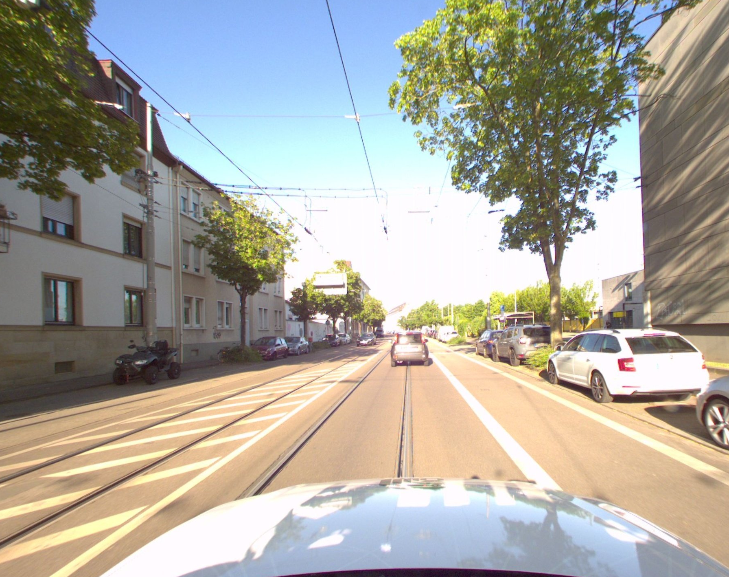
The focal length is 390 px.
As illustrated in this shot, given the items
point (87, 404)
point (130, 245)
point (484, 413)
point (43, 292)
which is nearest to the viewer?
point (484, 413)

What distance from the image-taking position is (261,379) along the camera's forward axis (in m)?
13.4

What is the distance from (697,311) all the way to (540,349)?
4.88 m

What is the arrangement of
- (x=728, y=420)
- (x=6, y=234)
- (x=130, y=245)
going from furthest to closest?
1. (x=130, y=245)
2. (x=6, y=234)
3. (x=728, y=420)

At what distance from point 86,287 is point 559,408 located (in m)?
17.0

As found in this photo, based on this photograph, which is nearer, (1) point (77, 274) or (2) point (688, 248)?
(2) point (688, 248)

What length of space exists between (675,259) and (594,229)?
142 inches

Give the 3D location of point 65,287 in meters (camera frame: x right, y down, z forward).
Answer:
(-10.93, 0.05, 16.05)

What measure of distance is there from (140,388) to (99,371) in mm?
4593

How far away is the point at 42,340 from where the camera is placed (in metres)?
14.2

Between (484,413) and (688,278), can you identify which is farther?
(688,278)

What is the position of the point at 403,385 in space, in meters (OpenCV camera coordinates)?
(1.16, 2.70, 10.84)

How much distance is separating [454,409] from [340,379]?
238 inches

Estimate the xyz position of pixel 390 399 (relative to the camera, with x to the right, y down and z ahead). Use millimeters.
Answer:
(632, 2438, 8563)

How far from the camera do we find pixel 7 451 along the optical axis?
5.96 metres

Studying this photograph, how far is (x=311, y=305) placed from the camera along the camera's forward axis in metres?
35.6

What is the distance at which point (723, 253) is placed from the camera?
413 inches

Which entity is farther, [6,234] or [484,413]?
[6,234]

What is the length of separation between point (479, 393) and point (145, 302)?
1673 centimetres

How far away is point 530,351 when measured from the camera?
14.1 m

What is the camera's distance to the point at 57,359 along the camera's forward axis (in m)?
14.7

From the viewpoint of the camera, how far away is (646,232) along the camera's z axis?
46.7 ft

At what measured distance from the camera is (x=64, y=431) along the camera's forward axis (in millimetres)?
7089
